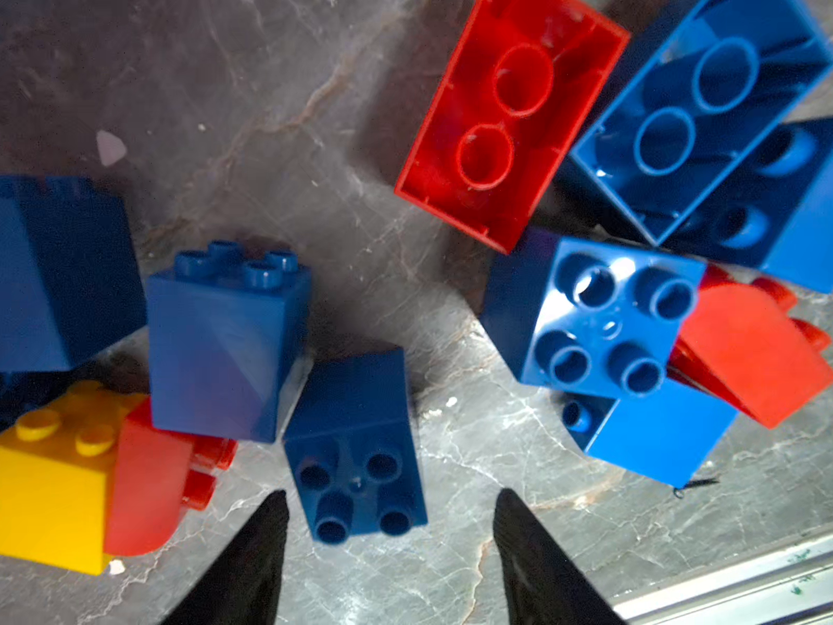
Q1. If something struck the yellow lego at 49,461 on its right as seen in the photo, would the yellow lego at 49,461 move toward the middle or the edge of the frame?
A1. The edge

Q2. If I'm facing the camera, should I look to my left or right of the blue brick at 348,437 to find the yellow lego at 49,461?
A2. Right

